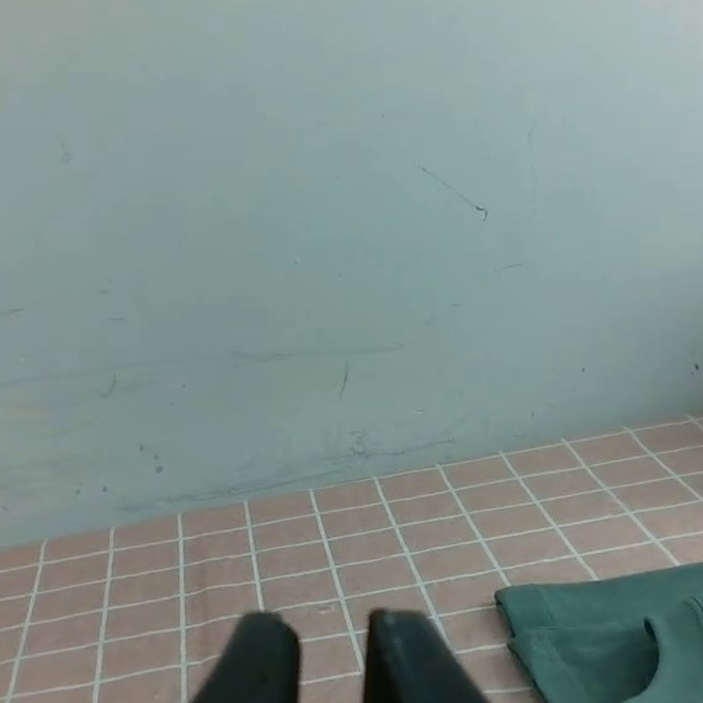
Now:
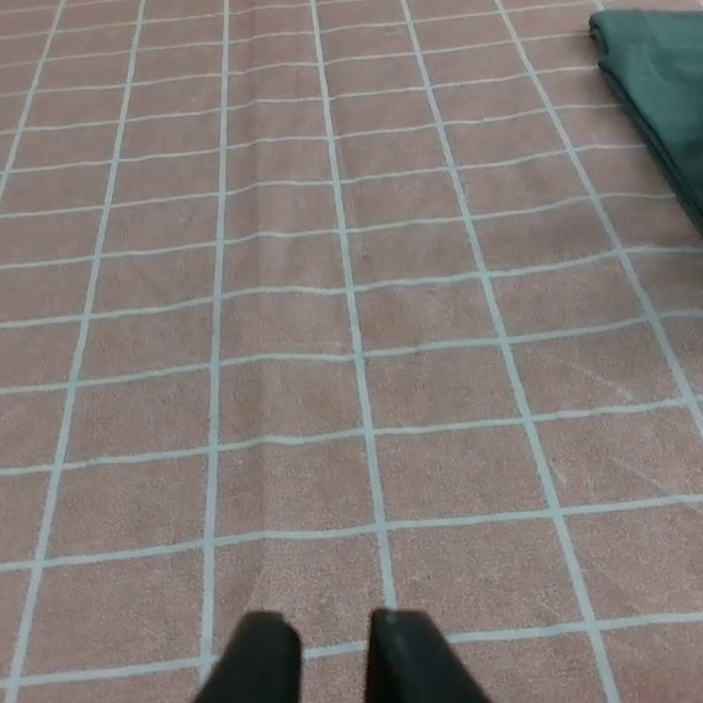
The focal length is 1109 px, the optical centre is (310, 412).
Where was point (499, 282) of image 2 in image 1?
out of view
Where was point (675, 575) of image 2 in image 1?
out of view
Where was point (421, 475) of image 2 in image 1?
out of view
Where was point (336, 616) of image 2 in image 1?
out of view
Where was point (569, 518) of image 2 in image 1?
out of view
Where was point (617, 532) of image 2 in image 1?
out of view
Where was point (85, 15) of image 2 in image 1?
[56, 602]
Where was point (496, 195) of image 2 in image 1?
out of view
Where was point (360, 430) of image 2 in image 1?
out of view
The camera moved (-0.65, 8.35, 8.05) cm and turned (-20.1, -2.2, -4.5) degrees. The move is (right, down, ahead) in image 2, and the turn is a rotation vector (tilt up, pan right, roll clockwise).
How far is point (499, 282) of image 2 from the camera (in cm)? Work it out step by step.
In image 1: out of view, so can't triangulate
Depth ≈ 39.3 cm
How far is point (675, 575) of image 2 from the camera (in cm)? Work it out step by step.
In image 1: out of view, so can't triangulate
Depth ≈ 28.6 cm
